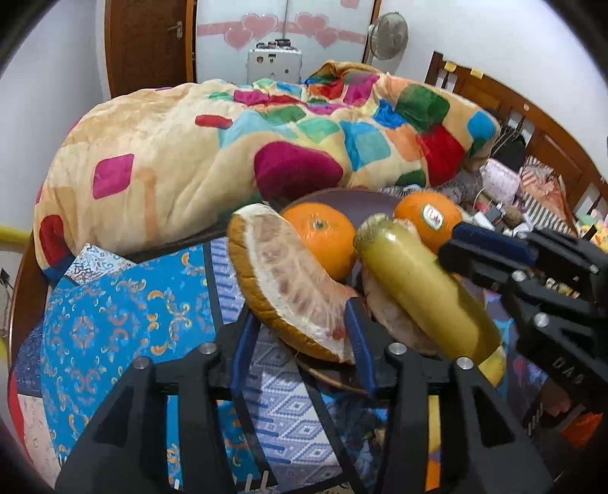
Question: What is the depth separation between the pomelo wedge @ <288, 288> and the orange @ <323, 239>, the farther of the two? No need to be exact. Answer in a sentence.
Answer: I'd say 0.04m.

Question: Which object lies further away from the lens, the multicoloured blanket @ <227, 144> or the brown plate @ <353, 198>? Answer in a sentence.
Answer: The multicoloured blanket lies farther out.

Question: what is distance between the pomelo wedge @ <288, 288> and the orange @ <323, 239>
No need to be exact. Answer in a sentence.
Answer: That's roughly 0.05m.

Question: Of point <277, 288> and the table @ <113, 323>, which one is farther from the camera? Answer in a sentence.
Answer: It's the table @ <113, 323>.

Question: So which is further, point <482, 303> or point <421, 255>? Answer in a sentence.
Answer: The farther one is point <482, 303>.

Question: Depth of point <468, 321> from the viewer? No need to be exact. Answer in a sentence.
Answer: I'd estimate 0.10m.

